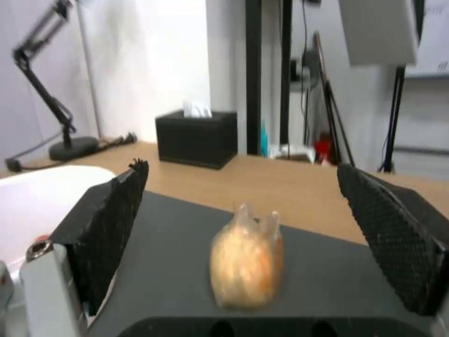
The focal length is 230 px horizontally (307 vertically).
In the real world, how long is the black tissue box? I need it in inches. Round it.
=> 9in
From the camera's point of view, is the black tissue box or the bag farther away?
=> The black tissue box
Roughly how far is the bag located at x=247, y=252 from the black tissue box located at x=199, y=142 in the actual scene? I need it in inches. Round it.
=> 15in
